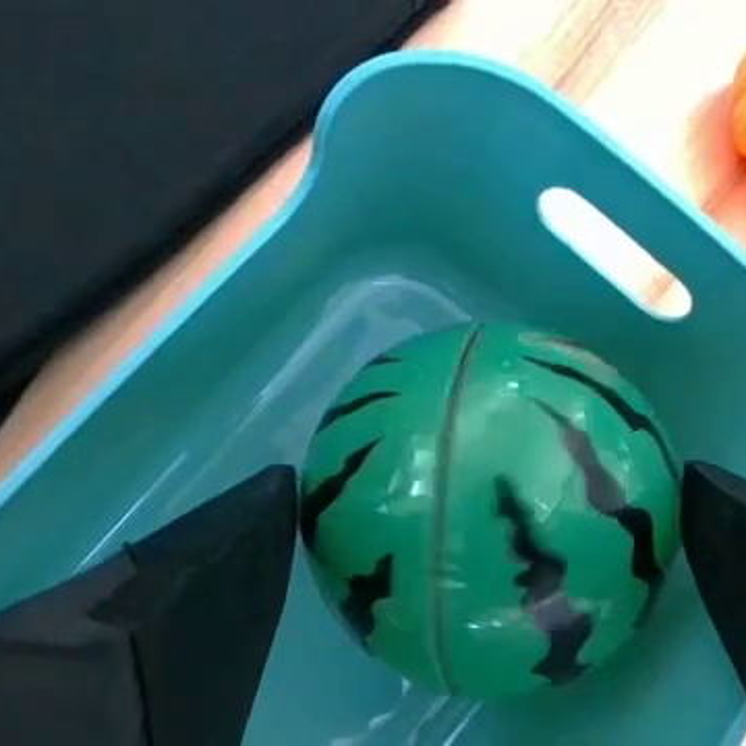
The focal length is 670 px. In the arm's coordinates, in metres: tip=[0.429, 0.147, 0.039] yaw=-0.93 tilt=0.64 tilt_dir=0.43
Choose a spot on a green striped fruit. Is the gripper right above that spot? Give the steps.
Green striped fruit: pixel (488, 504)
Where the gripper would land: (485, 491)
Offset right in the picture ≈ -0.005 m
Offset up in the picture ≈ -0.004 m
Picture right, in the arm's axes = (cos(yaw), sin(yaw)) = (cos(-0.93), sin(-0.93)) = (0.598, -0.802)
Picture up, in the arm's axes = (-sin(yaw), cos(yaw)) = (0.802, 0.598)
Move = offset right · picture right + offset up · picture up = -0.005 · (0.598, -0.802) + (-0.004) · (0.802, 0.598) = (-0.006, 0.002) m
New position = tip + move = (0.429, 0.147) + (-0.006, 0.002) = (0.423, 0.149) m
Distance to move = √((-0.006)² + 0.002²) = 0.006 m
Lined up (within 0.02 m)? 0.006 < 0.02, so yes
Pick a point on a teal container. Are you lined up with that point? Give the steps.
Teal container: pixel (730, 342)
Where the gripper would land: (485, 491)
Offset right in the picture ≈ 0.045 m
Offset up in the picture ≈ 0.027 m
Picture right, in the arm's axes = (cos(yaw), sin(yaw)) = (cos(-0.93), sin(-0.93)) = (0.598, -0.802)
Picture up, in the arm's axes = (-sin(yaw), cos(yaw)) = (0.802, 0.598)
Move = offset right · picture right + offset up · picture up = 0.045 · (0.598, -0.802) + 0.027 · (0.802, 0.598) = (0.049, -0.020) m
New position = tip + move = (0.429, 0.147) + (0.049, -0.020) = (0.478, 0.127) m
Distance to move = √(0.049² + (-0.020)²) = 0.053 m
Lined up (within 0.02 m)? 0.053 ≥ 0.02, so no
